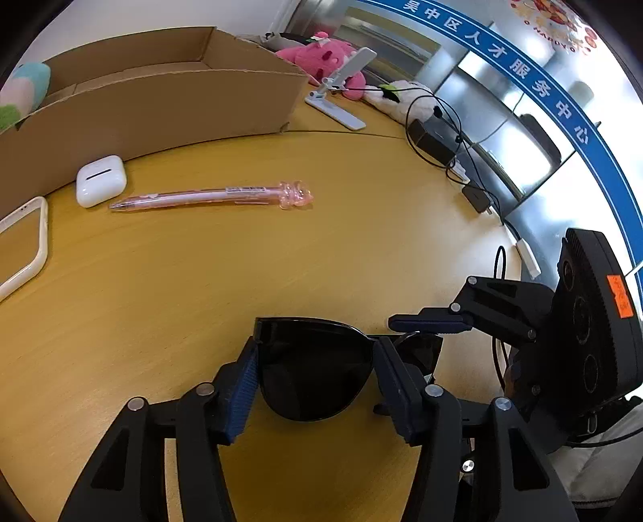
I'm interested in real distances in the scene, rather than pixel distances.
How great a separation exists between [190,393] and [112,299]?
0.09m

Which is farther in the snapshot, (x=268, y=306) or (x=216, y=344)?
(x=268, y=306)

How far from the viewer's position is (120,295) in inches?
4.27

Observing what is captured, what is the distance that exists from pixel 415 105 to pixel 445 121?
12.9 centimetres

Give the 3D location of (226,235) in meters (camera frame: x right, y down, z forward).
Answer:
(-0.063, -0.028, 0.159)

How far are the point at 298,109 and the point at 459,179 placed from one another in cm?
41.5

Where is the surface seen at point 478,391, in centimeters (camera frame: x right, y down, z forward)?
(16.1, 11.5, 18.9)

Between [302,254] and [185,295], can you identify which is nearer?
[185,295]

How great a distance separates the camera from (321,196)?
0.22 metres

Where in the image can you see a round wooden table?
(362, 225)

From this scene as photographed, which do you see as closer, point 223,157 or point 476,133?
point 223,157

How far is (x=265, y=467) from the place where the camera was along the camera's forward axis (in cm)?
9.9

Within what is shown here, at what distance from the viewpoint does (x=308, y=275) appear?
17.2 cm

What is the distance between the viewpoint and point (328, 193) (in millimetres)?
229

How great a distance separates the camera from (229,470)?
0.298ft

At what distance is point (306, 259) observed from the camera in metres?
0.18

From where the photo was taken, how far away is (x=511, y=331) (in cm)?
12.6

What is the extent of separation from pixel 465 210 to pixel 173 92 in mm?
478
